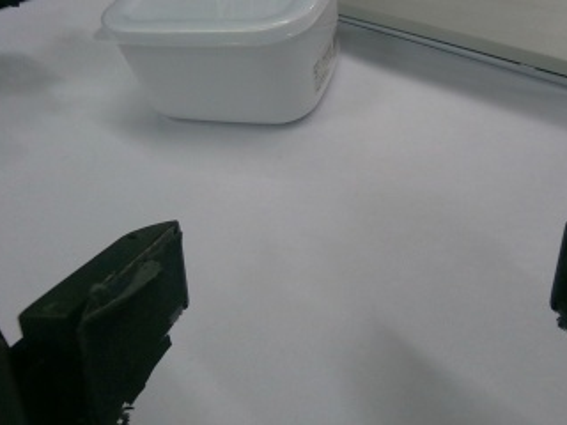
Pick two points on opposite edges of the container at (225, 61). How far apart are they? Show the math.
Real size ≈ 12.5 cm
Opposite edges: (126, 61), (335, 61)
Size in the image = 335 - 126 = 209 px
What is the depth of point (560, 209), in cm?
18.2
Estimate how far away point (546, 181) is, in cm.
19.3
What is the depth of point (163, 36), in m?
0.197
